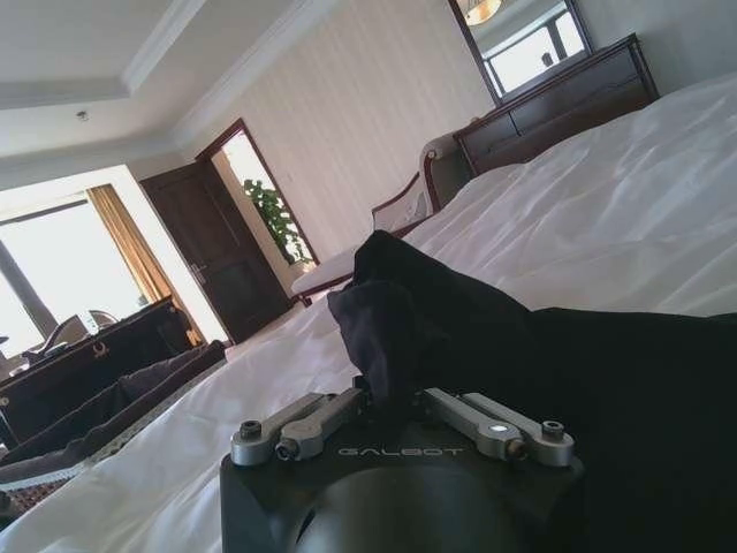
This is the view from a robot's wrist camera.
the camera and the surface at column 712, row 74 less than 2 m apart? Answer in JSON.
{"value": false}
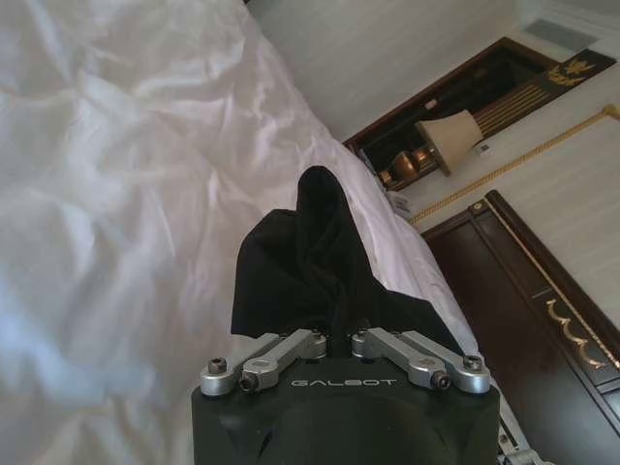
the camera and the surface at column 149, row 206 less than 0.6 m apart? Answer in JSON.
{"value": true}
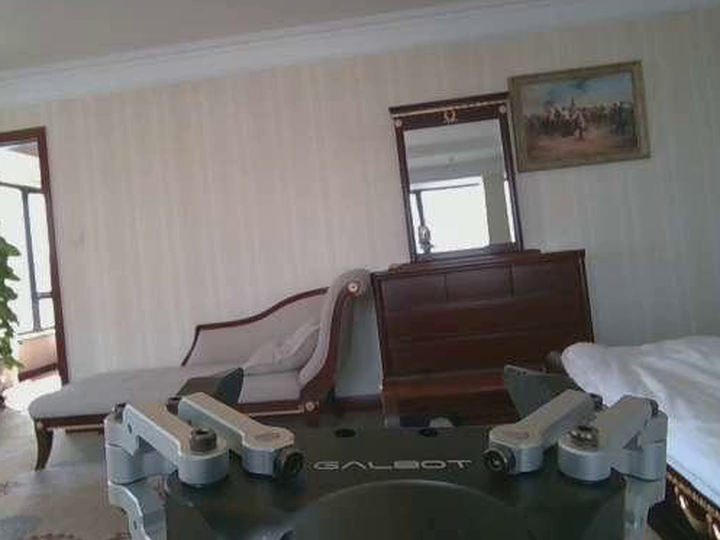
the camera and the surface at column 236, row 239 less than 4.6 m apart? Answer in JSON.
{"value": true}
